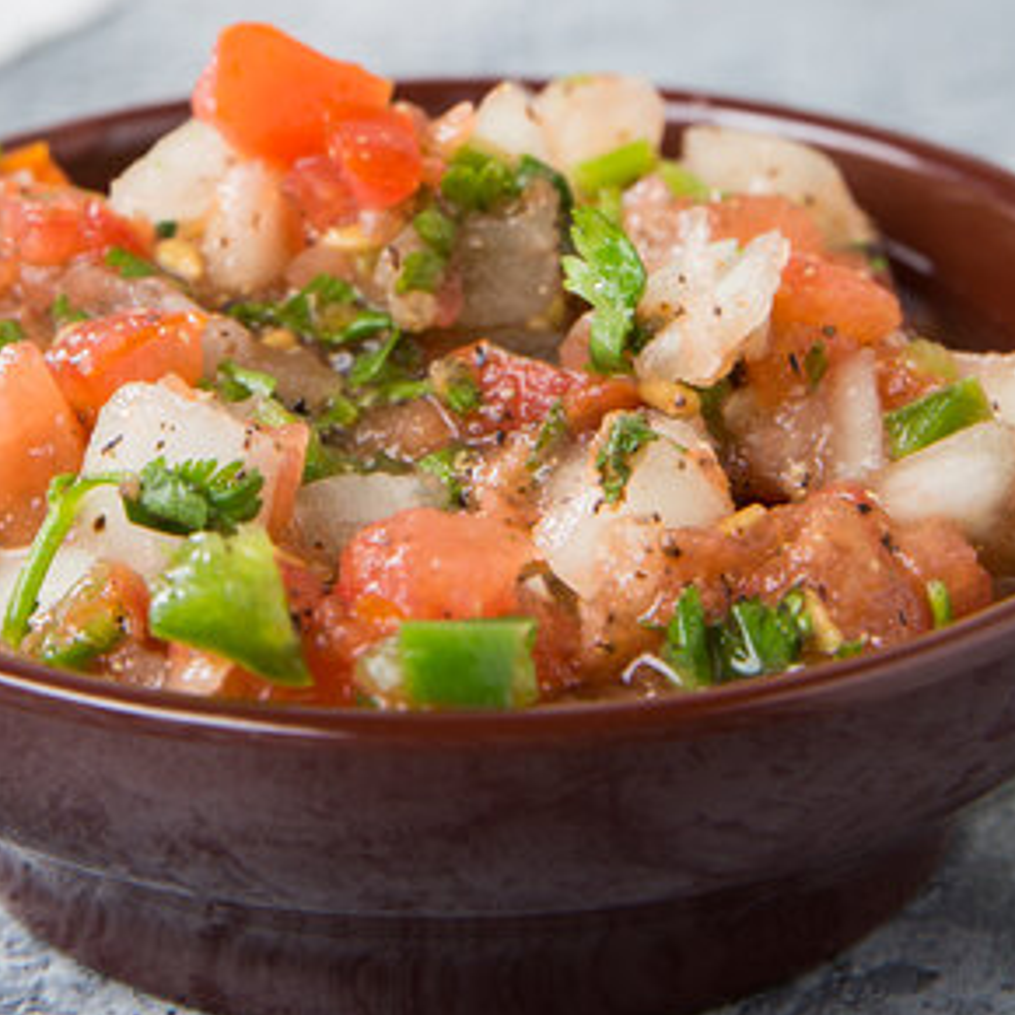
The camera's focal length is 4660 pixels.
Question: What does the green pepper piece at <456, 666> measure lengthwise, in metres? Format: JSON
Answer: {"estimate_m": 0.012}

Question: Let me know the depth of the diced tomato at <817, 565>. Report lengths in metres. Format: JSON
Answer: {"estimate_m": 0.337}

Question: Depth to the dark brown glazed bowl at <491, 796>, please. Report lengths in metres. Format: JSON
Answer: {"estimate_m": 0.317}

